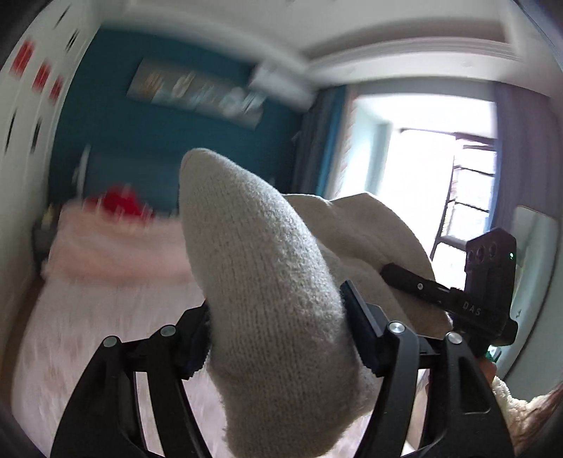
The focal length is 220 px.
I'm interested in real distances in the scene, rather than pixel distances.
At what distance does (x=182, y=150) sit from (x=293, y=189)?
4.429 ft

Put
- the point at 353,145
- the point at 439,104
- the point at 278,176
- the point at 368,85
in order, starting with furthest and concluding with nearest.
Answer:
1. the point at 278,176
2. the point at 353,145
3. the point at 368,85
4. the point at 439,104

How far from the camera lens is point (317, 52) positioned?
1480 millimetres

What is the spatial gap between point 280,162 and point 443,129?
193.3 cm

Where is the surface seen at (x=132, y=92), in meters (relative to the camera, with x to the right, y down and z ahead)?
(-1.296, -1.201, 1.266)

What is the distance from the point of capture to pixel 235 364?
0.08 m

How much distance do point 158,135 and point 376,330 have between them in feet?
6.70

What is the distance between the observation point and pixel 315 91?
2125mm

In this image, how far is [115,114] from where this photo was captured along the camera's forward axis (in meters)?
1.24

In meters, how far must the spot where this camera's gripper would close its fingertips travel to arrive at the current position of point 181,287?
0.96

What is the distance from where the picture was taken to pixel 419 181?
76.83 inches

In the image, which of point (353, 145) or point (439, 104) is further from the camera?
point (353, 145)

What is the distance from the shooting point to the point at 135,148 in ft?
4.71

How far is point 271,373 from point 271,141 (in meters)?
2.50

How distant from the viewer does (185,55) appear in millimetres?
1413

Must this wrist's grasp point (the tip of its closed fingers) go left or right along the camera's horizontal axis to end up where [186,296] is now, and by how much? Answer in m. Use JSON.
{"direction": "left", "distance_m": 0.422}

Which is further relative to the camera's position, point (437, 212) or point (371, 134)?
point (371, 134)

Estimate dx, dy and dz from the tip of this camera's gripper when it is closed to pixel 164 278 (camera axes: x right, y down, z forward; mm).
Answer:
(-584, 214, 823)

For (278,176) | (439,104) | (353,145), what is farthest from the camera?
(278,176)

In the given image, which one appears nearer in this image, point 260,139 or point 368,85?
point 368,85

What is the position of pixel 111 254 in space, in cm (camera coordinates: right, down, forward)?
(-78.6, 11.9, 77.0)

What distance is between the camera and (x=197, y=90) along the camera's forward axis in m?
1.64

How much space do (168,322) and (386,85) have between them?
91.20 inches

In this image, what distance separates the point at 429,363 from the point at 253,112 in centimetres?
241.1

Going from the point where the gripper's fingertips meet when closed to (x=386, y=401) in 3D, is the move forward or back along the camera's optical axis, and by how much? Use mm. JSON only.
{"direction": "back", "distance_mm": 88}

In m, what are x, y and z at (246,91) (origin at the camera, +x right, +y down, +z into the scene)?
(-0.364, -1.445, 1.923)

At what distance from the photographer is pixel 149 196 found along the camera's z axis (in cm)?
157.7
